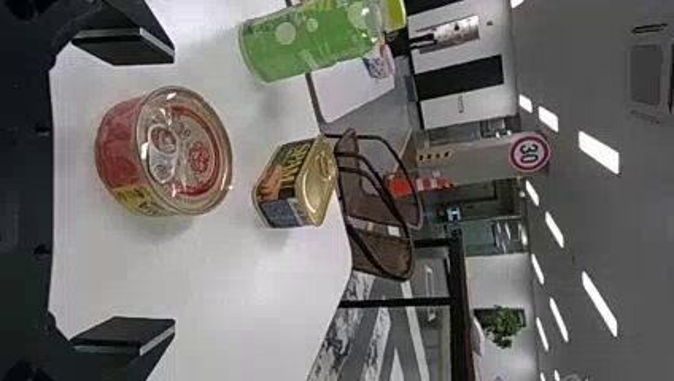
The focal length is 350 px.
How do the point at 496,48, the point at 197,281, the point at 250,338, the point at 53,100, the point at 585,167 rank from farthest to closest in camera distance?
the point at 496,48 → the point at 585,167 → the point at 250,338 → the point at 197,281 → the point at 53,100

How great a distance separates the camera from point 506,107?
7.230 m

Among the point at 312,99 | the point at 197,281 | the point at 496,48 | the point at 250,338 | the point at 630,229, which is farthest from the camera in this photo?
the point at 496,48

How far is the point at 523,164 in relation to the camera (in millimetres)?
4036

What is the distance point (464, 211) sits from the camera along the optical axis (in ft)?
26.379

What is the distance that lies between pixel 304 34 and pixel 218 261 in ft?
0.678

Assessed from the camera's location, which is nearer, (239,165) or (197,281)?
(197,281)

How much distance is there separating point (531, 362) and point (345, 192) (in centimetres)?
710.3

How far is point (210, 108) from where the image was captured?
0.750 ft

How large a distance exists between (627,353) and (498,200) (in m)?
4.150

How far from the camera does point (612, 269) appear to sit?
4.067m

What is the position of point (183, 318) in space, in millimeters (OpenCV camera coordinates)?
(-101, 82, 218)

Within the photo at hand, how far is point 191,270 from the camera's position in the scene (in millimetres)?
230

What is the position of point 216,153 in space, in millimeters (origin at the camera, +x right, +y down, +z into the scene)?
(-84, -24, 231)

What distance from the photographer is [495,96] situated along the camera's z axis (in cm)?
725.3

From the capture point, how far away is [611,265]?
4.084 m

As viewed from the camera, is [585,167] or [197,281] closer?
[197,281]

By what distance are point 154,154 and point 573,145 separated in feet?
18.506

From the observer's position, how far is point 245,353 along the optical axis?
270mm

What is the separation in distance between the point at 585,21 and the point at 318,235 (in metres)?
4.946

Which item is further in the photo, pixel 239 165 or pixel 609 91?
pixel 609 91

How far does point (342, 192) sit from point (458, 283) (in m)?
0.697

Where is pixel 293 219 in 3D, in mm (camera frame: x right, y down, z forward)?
(-44, 28, 316)
